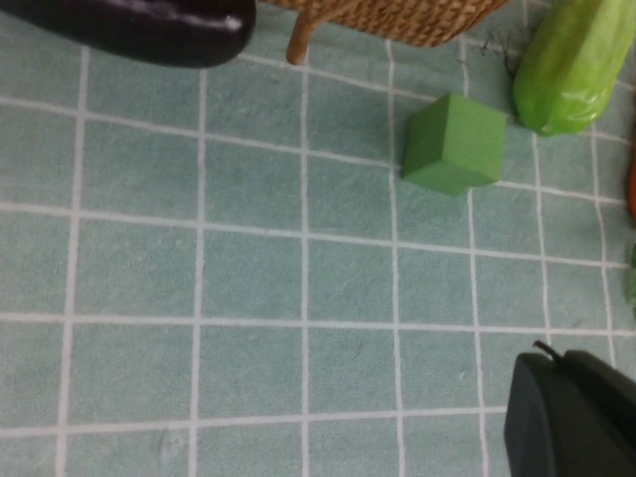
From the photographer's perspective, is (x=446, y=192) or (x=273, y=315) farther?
(x=446, y=192)

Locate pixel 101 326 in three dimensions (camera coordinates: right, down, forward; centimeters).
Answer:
(-8.6, 3.5, 23.8)

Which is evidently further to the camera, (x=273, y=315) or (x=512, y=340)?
(x=512, y=340)

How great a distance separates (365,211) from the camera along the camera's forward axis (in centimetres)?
30.6

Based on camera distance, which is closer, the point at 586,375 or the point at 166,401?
the point at 586,375

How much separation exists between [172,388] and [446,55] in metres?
0.244

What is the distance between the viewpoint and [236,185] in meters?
0.277

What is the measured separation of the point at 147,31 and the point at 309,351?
152mm

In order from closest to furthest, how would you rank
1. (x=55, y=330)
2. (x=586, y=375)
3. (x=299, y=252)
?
(x=586, y=375), (x=55, y=330), (x=299, y=252)

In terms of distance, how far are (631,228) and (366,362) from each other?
0.225 metres

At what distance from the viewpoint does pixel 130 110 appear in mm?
262

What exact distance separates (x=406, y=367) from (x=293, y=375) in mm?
62

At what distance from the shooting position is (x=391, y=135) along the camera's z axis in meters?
0.324

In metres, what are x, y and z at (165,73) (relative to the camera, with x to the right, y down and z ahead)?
(-0.069, -0.075, 0.273)

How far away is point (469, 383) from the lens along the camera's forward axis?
0.312 m

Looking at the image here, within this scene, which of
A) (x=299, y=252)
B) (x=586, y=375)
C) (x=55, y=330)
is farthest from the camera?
(x=299, y=252)

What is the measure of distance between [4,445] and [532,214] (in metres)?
0.295

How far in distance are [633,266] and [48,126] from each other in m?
0.342

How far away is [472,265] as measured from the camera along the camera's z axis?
330mm

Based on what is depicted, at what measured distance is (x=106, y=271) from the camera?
24.3cm

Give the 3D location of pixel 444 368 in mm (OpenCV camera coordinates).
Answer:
(65, 67, 307)

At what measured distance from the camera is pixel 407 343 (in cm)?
30.0

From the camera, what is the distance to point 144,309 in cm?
24.7
